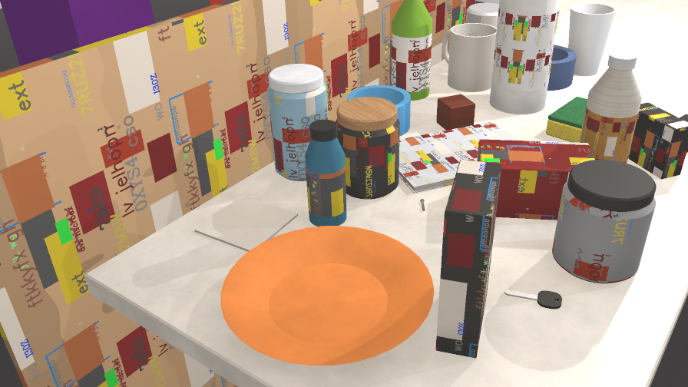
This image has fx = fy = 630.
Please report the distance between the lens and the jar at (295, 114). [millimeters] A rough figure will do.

777 mm

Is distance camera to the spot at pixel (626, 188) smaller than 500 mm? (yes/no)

no

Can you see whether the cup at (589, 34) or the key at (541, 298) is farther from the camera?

the cup

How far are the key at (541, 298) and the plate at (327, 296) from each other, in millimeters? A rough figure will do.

211 mm

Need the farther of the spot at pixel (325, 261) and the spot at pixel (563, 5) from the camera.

the spot at pixel (563, 5)

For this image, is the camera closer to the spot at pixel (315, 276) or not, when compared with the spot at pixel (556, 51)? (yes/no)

yes

